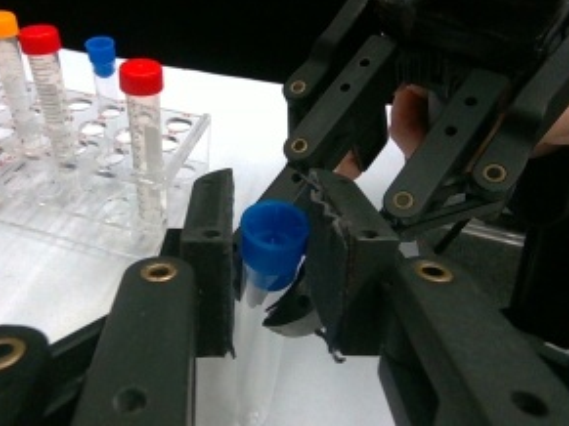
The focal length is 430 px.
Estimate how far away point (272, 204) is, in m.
0.109
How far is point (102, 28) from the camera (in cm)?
112.5
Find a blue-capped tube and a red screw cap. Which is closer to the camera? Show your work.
Blue-capped tube: pixel (274, 223), depth ≈ 10.9 cm
Red screw cap: pixel (139, 69), depth ≈ 20.2 cm
Depths: 10.9 < 20.2
Closer: blue-capped tube
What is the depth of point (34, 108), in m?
0.282
